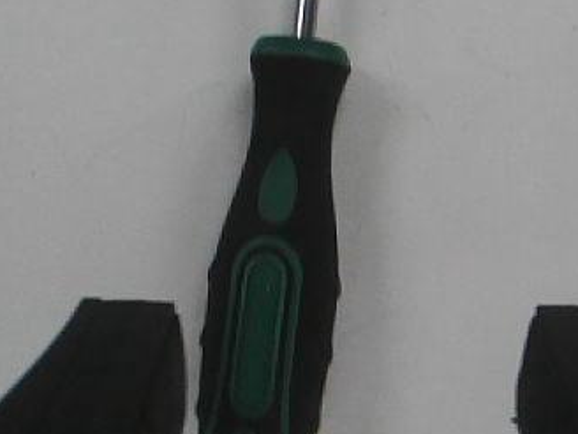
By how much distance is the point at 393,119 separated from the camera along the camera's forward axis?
0.23 m

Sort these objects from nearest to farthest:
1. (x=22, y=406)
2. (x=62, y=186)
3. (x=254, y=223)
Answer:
(x=22, y=406) → (x=254, y=223) → (x=62, y=186)

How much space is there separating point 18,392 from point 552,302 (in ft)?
0.52

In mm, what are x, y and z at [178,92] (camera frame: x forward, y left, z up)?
(232, 29, 33)

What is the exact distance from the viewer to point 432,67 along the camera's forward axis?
8.84 inches

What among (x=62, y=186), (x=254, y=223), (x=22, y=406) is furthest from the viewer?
(x=62, y=186)

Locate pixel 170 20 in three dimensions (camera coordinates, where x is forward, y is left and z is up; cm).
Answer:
(23.2, 3.2, 5.3)

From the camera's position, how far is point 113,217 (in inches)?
9.25

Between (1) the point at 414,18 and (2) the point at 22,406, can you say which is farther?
(1) the point at 414,18

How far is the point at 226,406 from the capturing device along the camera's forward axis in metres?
0.21

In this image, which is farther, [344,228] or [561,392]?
[344,228]

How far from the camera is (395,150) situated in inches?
8.91

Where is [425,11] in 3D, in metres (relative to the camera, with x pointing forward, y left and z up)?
(0.225, -0.036, 0.054)

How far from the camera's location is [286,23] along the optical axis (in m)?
0.23

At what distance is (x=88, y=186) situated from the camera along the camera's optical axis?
23.5 cm

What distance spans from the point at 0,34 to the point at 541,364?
0.18m

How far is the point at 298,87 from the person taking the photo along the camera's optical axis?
0.21 m

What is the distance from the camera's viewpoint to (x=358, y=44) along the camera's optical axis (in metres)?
0.23

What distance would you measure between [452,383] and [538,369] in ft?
0.41

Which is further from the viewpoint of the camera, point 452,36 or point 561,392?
point 452,36

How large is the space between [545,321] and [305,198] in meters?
0.12

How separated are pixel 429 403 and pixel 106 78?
120mm

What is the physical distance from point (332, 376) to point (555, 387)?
5.35 inches
